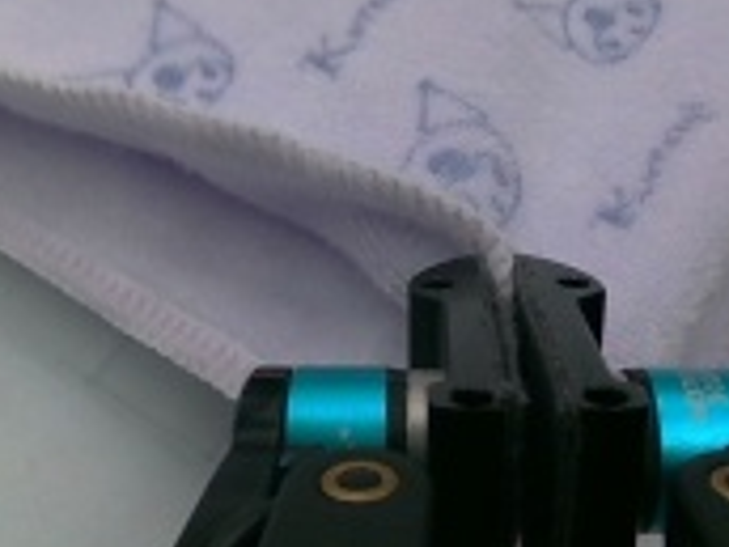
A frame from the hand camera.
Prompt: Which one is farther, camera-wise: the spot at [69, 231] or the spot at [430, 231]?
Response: the spot at [69, 231]

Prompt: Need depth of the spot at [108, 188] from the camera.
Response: approx. 6.1 inches

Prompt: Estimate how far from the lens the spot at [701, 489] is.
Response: approx. 2.7 inches

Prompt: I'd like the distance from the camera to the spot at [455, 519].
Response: approx. 3.1 inches

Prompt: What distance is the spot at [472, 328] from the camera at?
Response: approx. 3.7 inches

